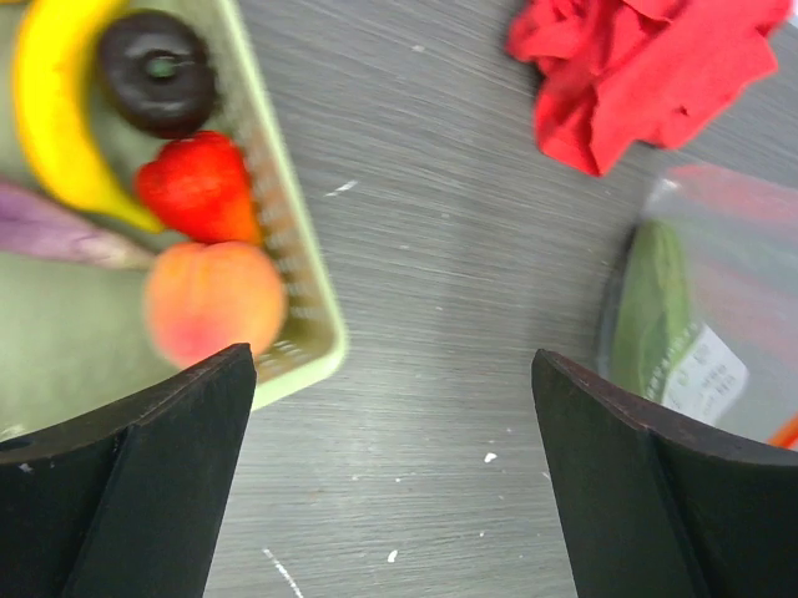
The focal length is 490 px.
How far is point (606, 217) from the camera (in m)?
0.445
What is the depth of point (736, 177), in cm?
52.8
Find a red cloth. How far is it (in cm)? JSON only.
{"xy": [636, 69], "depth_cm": 34.7}
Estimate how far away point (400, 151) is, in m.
0.355
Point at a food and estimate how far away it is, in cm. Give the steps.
Location: (156, 74)
Edge pixels: (120, 112), (197, 34)
Apparent size = √((197 - 120)² + (112 - 34)²) = 110 px
Real size ≈ 5.5 cm
Distance = focal length · real size / apparent size = 490 · 5.5 / 110 = 24.5 cm
